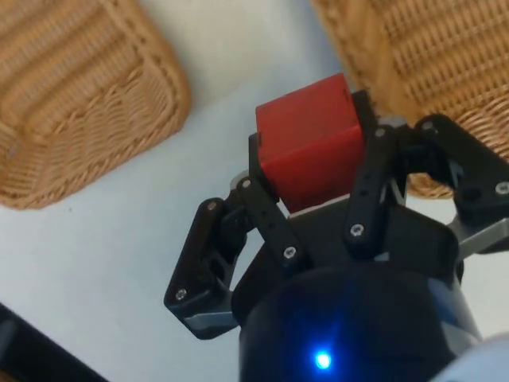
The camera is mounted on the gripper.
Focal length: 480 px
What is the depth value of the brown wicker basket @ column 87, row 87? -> 37.4 cm or so.
